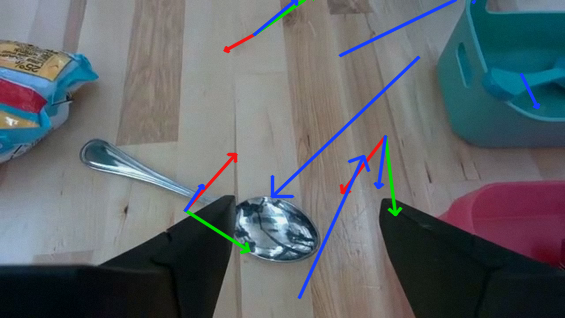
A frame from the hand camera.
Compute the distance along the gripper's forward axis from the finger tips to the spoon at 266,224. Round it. 6 cm
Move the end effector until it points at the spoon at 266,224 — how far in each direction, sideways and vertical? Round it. left 2 cm; down 4 cm
